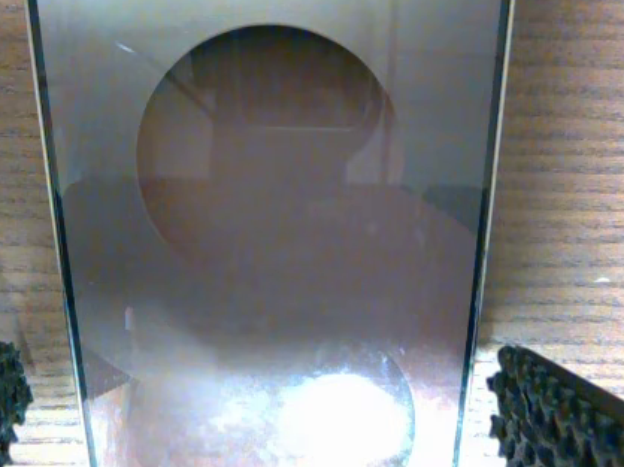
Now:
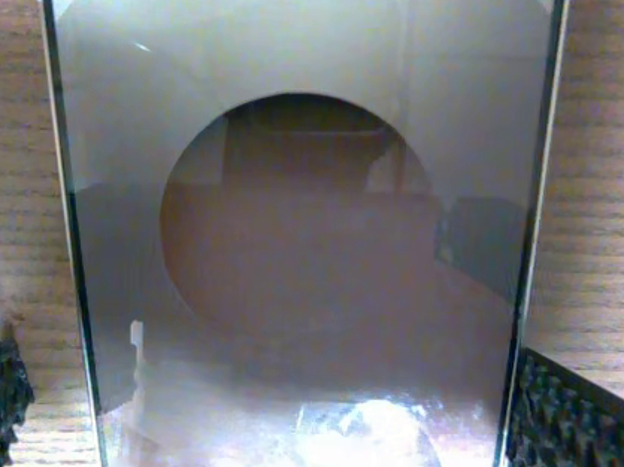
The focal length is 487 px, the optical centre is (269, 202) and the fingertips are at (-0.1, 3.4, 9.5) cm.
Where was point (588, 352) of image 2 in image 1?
[550, 287]
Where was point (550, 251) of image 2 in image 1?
[510, 189]
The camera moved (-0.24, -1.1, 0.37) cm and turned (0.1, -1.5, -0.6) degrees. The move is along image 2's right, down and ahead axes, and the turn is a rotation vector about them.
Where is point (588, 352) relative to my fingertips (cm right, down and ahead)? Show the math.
In image 1: (550, 287)
Lens distortion: small
With the camera's turn undone = (550, 287) rotated by (-0.1, 1.5, 0.6) degrees = (566, 292)
Parallax in y = 292 - 352 = -60 px
Pixels from centre = 292 - 202 = 90 px
Depth = (focal length × move down - pixels from centre × move ahead) / parallax = (487 × (-1.1) - 90 × 0.37) / (-60) = (-535.7 - 33.3) / (-60) = -569 / (-60) = 9.5 cm
Right of the camera = (x - centre x) × depth / focal length = (588 - 269) × 9.5 / 487 = 6.2 cm
Down from the camera = (y - centre y) × depth / focal length = (352 - 202) × 9.5 / 487 = 2.9 cm
From the fingertips = (right, down, depth) - fingertips = (6.2, 2.9, 9.5) - (-0.1, 3.4, 9.5) = (6.3, -0.5, 0.0) cm
Between the fingers? no
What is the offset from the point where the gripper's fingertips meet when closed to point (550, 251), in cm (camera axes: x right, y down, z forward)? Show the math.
In image 1: (510, 189)
Lens distortion: small
With the camera's turn undone = (510, 189) rotated by (-0.1, 1.5, 0.6) degrees = (526, 192)
Parallax in y = 192 - 251 = -59 px
Pixels from centre = 192 - 202 = -10 px
Depth = (focal length × move down - pixels from centre × move ahead) / parallax = (487 × (-1.1) - (-10) × 0.37) / (-59) = (-535.7 - (-3.7)) / (-59) = -532 / (-59) = 9.0 cm
Right of the camera = (x - centre x) × depth / focal length = (550 - 269) × 9.0 / 487 = 5.2 cm
Down from the camera = (y - centre y) × depth / focal length = (251 - 202) × 9.0 / 487 = 0.9 cm
From the fingertips = (right, down, depth) - fingertips = (5.2, 0.9, 9.0) - (-0.1, 3.4, 9.5) = (5.3, -2.5, -0.5) cm
Between the fingers? no
